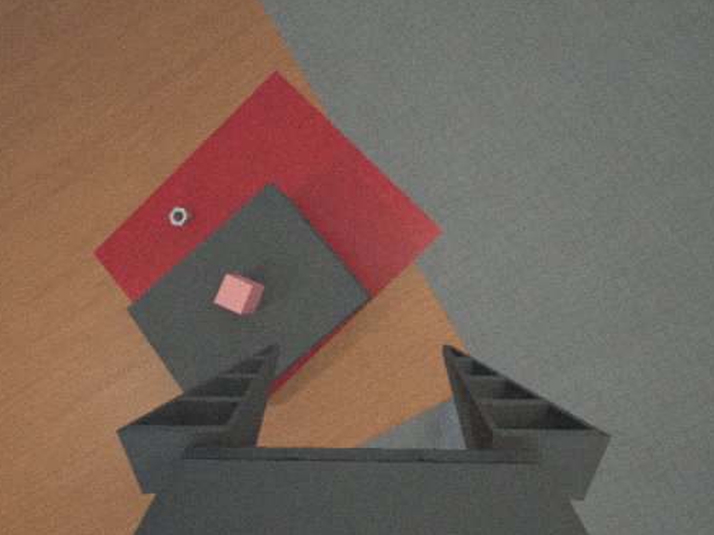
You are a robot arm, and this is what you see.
Seen from the camera, of the cube at (239, 294) and the nut at (177, 214) the further one is the nut.
The point at (183, 290) sits 41.6 centimetres from the camera.
The box at (282, 308) and the point at (284, 119) differ in depth, and the closer of them is the box at (282, 308).
distance from the cube at (239, 294) to the box at (282, 308) is roughly 5.5 centimetres
Relative to the camera, the point at (660, 126) sits at a depth of 113.0 centimetres.
The image puts the point at (689, 478) at a depth of 103.5 centimetres.
